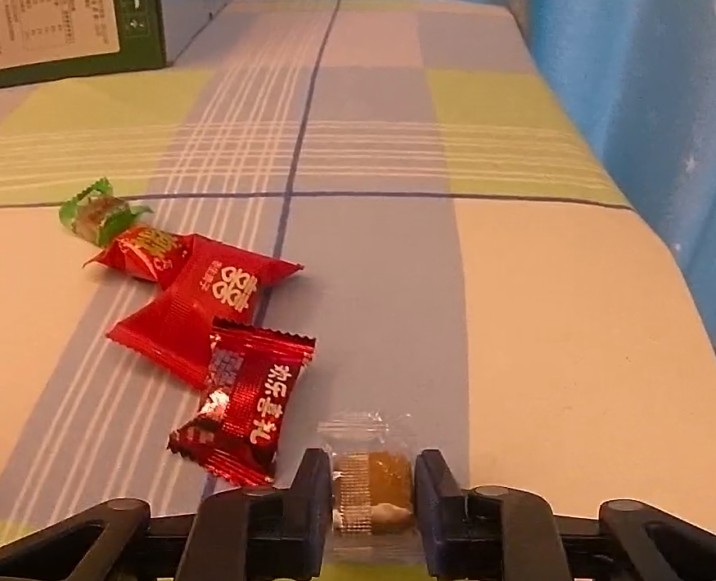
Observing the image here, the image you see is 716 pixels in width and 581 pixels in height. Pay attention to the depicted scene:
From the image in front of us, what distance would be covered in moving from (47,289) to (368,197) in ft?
0.498

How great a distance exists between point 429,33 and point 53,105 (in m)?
0.307

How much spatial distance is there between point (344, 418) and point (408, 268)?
0.079 metres

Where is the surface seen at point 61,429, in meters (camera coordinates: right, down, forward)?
(-0.101, 0.046, 0.187)

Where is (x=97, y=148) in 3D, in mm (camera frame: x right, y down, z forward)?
(-154, -85, 334)

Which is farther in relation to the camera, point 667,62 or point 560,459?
point 667,62

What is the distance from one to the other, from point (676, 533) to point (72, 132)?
0.383 meters

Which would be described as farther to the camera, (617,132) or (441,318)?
(617,132)

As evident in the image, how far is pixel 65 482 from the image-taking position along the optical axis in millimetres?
172

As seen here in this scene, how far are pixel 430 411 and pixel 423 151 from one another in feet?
0.555

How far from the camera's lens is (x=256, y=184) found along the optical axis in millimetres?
295

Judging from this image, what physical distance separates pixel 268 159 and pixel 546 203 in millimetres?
142

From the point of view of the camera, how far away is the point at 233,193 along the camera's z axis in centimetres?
29.0

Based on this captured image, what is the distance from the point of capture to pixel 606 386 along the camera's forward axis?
0.652 feet

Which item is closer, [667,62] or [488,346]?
[488,346]

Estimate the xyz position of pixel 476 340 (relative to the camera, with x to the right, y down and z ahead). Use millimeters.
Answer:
(42, 18, 217)

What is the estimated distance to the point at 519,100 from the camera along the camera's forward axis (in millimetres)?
379

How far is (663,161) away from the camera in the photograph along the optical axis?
2.181ft

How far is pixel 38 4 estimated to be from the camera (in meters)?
0.389

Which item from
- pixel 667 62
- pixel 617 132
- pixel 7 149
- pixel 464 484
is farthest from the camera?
pixel 617 132

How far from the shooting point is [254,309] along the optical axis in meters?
0.213

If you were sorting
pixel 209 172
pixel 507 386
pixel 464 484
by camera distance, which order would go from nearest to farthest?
1. pixel 464 484
2. pixel 507 386
3. pixel 209 172

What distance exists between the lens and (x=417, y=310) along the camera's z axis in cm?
22.9
